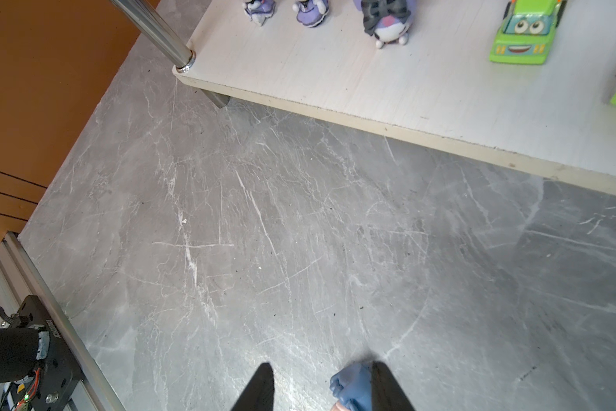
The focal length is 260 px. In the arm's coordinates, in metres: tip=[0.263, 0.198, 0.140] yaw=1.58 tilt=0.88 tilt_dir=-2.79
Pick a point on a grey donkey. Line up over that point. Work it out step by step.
Grey donkey: at (350, 399)
Where the gripper would land: (385, 351)
Offset right in the picture ≈ -0.021 m
Offset up in the picture ≈ -0.028 m
Picture right, in the arm's axes = (cos(yaw), sin(yaw)) = (cos(1.58), sin(1.58)) = (-0.009, 1.000)
Picture up, in the arm's axes = (-sin(yaw), cos(yaw)) = (-1.000, -0.009)
Move = offset right · picture right + offset up · picture up = -0.021 · (-0.009, 1.000) + (-0.028) · (-1.000, -0.009) = (0.028, -0.021) m
Target = tip + move = (0.263, 0.198) + (0.028, -0.021) = (0.291, 0.177) m
Length of the move = √(0.028² + (-0.021)²) = 0.035 m
Lined up before the move (within 0.02 m)? 0.035 ≥ 0.02, so no
